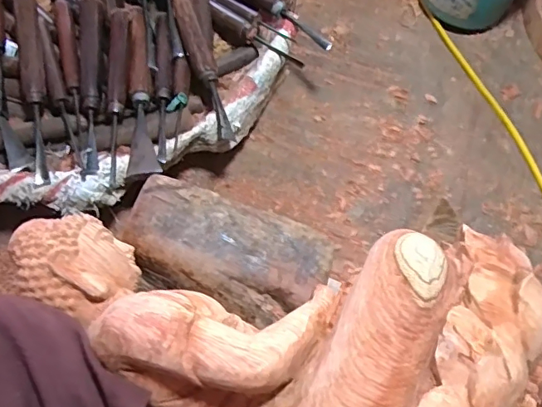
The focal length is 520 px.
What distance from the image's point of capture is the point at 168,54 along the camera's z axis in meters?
0.52

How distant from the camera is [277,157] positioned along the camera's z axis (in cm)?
55.0

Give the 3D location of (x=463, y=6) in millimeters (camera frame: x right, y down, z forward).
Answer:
(213, -219, 576)

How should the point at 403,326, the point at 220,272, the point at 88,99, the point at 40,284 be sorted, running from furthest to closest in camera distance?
the point at 88,99, the point at 220,272, the point at 40,284, the point at 403,326

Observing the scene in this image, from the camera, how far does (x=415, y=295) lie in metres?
0.27

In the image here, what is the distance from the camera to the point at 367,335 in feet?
0.89

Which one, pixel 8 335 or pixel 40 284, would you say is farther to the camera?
pixel 40 284

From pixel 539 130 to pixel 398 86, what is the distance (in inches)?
6.39

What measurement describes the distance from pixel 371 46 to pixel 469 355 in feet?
1.45

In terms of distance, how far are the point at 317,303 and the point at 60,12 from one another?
0.41m

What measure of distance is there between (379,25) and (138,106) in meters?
0.31

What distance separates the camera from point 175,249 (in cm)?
40.1

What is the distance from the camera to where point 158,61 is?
506 mm

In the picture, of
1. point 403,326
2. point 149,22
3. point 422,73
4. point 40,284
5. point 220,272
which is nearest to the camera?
point 403,326

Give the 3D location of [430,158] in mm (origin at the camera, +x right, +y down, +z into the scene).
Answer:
(168, -48, 553)

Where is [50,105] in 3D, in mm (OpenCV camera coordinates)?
(-210, -93, 488)

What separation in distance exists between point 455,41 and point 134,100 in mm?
380

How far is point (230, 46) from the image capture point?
22.22 inches

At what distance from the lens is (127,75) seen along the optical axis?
491 millimetres

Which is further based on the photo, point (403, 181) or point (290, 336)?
point (403, 181)

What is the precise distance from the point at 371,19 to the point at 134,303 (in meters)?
0.47

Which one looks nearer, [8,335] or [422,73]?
[8,335]

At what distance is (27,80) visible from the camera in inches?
18.48
